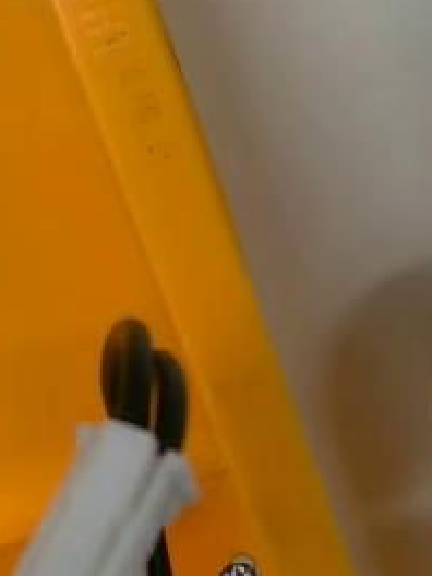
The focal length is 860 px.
How far from the surface at x=300, y=526 is the surface at x=243, y=461 (m)? Round it.
0.02 meters

How far is the surface at x=297, y=33 located from the surface at x=313, y=520 (m)? Round it.
0.12 meters

Report the depth value at the surface at x=247, y=5. Give it in m. Round it.
0.21 meters

the surface at x=297, y=33 further from lens than the surface at x=243, y=461
yep

Let me know the depth of the surface at x=300, y=526. Give it in m. Round it.
0.18 meters

Is the surface at x=134, y=186 nearer the camera than the surface at x=350, y=411, or is it the reverse?
the surface at x=134, y=186

What depth does the camera see the surface at x=313, y=520 at (m)? Round it.
0.18 meters

